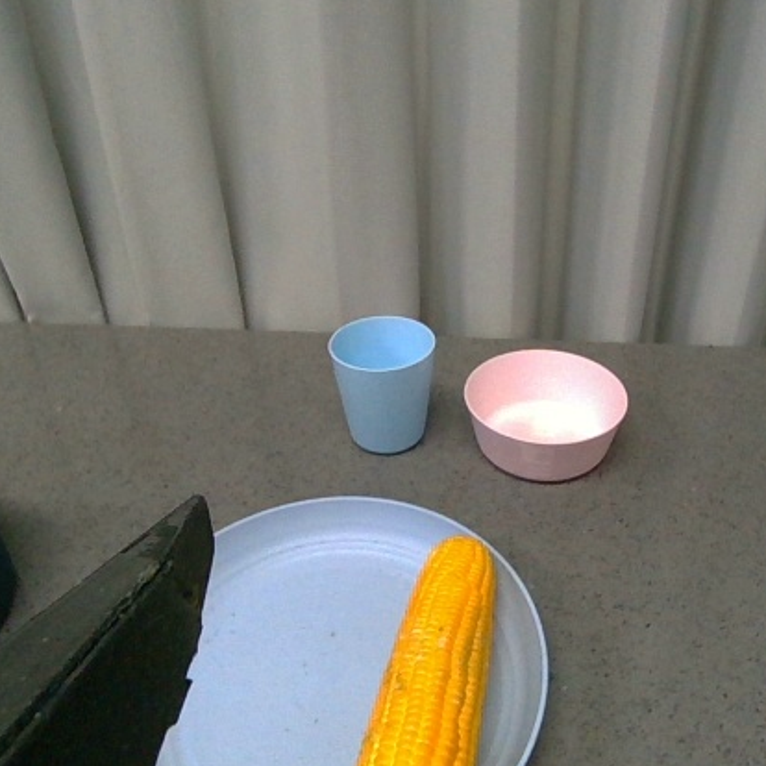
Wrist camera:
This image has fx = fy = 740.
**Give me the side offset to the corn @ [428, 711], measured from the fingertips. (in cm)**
Left 1.3 centimeters.

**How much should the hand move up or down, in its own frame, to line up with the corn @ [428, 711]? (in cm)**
Down 22.5 centimeters.

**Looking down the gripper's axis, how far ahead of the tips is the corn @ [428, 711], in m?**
0.121 meters.

